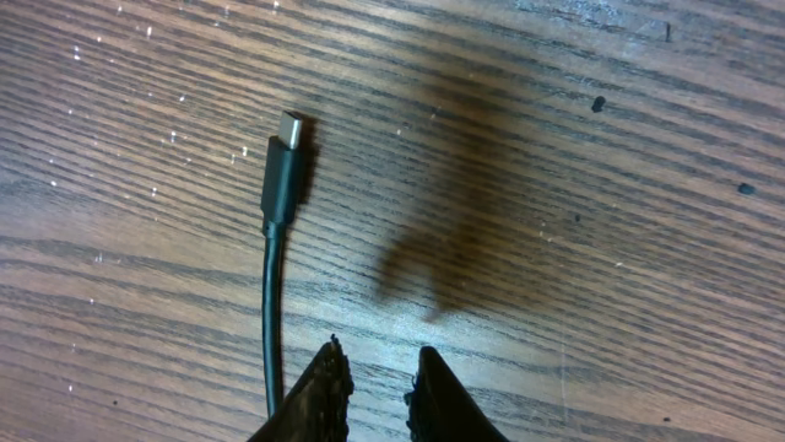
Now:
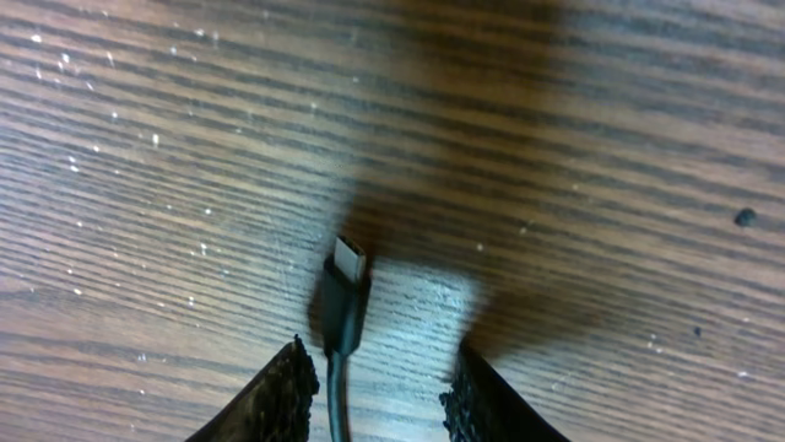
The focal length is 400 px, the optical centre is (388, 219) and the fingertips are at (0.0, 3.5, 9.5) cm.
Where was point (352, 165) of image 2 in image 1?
[302, 55]
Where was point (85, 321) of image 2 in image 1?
[53, 216]
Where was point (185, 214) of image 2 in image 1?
[162, 101]
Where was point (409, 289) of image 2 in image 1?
[340, 175]
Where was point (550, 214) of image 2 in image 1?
[452, 101]
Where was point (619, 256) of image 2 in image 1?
[509, 141]
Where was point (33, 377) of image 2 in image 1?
out of view
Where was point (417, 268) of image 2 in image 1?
[348, 154]
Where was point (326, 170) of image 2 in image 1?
[281, 59]
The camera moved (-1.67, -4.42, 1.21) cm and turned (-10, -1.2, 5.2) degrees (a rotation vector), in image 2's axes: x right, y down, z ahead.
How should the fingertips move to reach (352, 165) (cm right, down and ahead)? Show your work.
Same point in image 1: (302, 55)
Lens distortion: small
With the camera's turn undone = (302, 55) rotated by (10, 1.2, -5.2) degrees = (284, -23)
Disparity in y = -23 - 165 = -188 px
Pixels from centre = -23 - 219 = -242 px
Depth = (focal length × move down - pixels from centre × move ahead) / disparity = (400 × (-4.42) - (-242) × 1.21) / (-188) = (-1768 - (-292.82)) / (-188) = -1475.18 / (-188) = 7.8 cm
Right of the camera = (x - centre x) × depth / focal length = (352 - 388) × 7.8 / 400 = -0.7 cm
Down from the camera = (y - centre y) × depth / focal length = (165 - 219) × 7.8 / 400 = -1.1 cm
Offset = (right, down, depth) - fingertips = (-0.7, -1.1, 7.8) - (0.0, 3.5, 9.5) = (-0.7, -4.6, -1.7) cm
If I closed now, would that point be between the fingertips? no
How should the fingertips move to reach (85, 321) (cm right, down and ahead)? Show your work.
Same point in image 1: (53, 216)
Lens distortion: small
With the camera's turn undone = (53, 216) rotated by (10, 1.2, -5.2) degrees = (62, 176)
Disparity in y = 176 - 321 = -145 px
Pixels from centre = 176 - 219 = -43 px
Depth = (focal length × move down - pixels from centre × move ahead) / disparity = (400 × (-4.42) - (-43) × 1.21) / (-145) = (-1768 - (-52.03)) / (-145) = -1715.97 / (-145) = 11.8 cm
Right of the camera ≈ -9.1 cm
Down from the camera ≈ 3.1 cm
Offset = (right, down, depth) - fingertips = (-9.1, 3.1, 11.8) - (0.0, 3.5, 9.5) = (-9.1, -0.4, 2.3) cm
If I closed now, would that point be between the fingertips? no
